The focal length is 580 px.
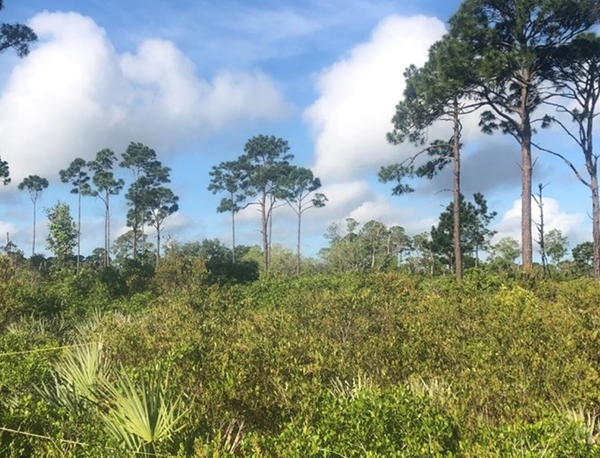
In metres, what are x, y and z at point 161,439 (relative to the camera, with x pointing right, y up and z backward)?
(-1.04, -1.57, -4.08)

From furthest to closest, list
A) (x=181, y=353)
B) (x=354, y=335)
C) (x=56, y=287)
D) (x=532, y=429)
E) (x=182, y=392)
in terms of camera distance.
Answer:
(x=56, y=287) → (x=354, y=335) → (x=181, y=353) → (x=182, y=392) → (x=532, y=429)

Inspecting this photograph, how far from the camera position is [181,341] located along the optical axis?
22.1ft

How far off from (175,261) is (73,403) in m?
14.1

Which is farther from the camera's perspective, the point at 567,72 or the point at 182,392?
the point at 567,72

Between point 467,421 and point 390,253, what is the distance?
37442 mm

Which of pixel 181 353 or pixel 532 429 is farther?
pixel 181 353

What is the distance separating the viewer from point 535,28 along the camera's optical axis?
1701 cm

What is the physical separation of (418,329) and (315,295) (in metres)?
4.66

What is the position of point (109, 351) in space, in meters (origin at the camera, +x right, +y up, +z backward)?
(-2.40, -1.55, -6.87)

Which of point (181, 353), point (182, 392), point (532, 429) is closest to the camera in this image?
point (532, 429)

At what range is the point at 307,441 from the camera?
12.9 ft

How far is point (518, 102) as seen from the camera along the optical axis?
719 inches

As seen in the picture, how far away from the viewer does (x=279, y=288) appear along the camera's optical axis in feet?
56.9

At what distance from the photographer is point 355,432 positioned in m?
4.17

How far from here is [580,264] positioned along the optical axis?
94.4 ft

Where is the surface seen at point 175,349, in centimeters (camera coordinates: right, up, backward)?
(-141, -136, -627)

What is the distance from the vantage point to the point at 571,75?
16.8 m

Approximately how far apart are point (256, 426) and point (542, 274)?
13.1 m

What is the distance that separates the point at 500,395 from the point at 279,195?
3053cm

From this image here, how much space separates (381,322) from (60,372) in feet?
15.8

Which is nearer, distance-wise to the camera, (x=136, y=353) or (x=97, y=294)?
(x=136, y=353)

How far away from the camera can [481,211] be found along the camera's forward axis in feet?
86.9
